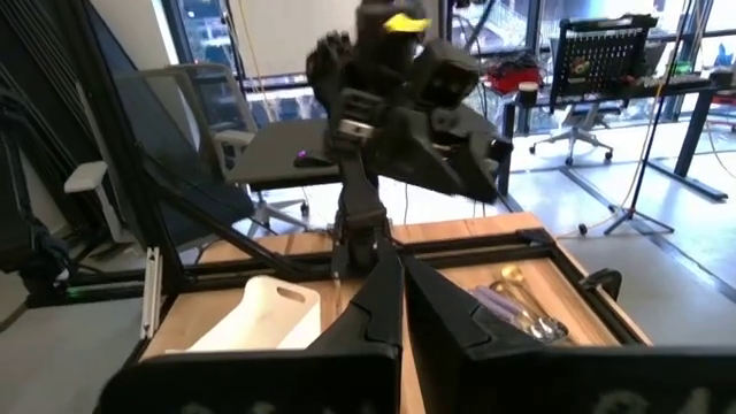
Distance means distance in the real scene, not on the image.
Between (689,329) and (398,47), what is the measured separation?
199.3 cm

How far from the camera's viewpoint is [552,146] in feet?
11.955

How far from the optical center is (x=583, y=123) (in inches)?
125.46

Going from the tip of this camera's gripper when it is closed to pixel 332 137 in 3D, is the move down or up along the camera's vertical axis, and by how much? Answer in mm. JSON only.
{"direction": "up", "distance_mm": 74}

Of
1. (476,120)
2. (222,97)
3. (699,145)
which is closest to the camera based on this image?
(476,120)

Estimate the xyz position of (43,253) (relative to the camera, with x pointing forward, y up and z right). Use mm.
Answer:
(663, -84, -598)

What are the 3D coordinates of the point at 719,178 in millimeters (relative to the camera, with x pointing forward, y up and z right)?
(2805, 212, 2615)

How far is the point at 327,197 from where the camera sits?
8.757 ft

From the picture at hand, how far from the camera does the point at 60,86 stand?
232.4cm

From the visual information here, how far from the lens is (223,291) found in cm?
70.4

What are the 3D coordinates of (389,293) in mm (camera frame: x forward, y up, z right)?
(79, -18, 3)

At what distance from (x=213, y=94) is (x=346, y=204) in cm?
163.5

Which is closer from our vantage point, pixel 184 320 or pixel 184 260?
pixel 184 320

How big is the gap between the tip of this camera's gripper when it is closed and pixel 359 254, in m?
0.602

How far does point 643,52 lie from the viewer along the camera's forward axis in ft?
6.629

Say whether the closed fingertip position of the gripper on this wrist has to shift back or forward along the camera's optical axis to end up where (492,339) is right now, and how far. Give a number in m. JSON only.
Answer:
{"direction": "back", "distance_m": 0.048}

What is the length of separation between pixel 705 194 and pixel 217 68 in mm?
3335

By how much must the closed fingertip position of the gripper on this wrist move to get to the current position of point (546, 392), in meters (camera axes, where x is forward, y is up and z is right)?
(-0.071, -0.001, 0.007)

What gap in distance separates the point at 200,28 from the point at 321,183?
278.9cm

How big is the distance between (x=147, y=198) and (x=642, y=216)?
110.38 inches

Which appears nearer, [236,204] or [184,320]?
[184,320]

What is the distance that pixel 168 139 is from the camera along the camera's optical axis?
187.2cm

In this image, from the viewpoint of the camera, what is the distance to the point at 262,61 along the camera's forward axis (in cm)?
295.9

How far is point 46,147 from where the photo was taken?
7.592 ft

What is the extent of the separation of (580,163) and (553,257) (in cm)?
295.5

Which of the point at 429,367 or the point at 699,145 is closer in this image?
the point at 429,367

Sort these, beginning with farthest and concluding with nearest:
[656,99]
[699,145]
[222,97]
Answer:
[699,145], [656,99], [222,97]
